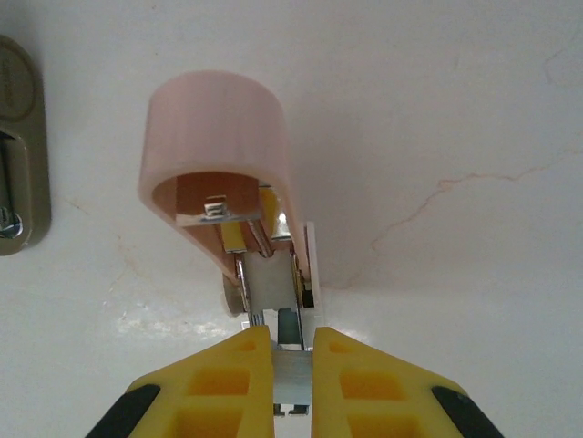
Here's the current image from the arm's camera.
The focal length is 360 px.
Tell me the distance from the camera to pixel (225, 279). Measure in millimetres. Just the number. -> 98
Which is nearer in depth, pixel (294, 300) or pixel (373, 286)? -> pixel (294, 300)
Which is at less depth: pixel (352, 231) or pixel (414, 397)? -> pixel (414, 397)
What distance separates pixel (526, 363) from the camera? Measure in millimetres. Just the number. -> 122
Give me the range from the camera to pixel (546, 321). Measure in millimetres. Just the number. -> 119
